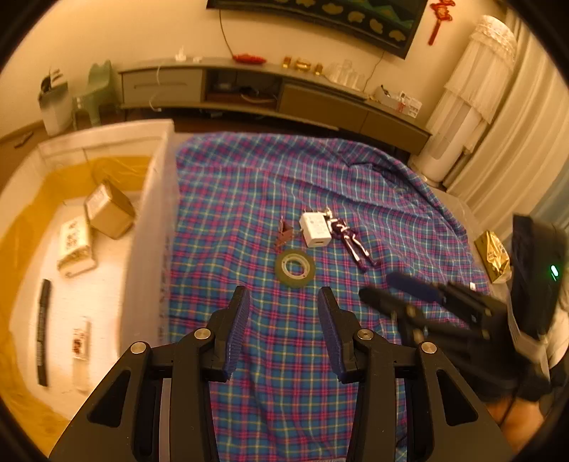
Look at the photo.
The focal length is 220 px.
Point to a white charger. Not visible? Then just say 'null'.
(315, 229)
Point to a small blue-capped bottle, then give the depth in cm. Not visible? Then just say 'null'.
null
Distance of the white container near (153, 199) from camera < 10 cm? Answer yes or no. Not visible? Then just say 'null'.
no
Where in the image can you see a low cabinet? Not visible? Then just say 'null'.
(270, 89)
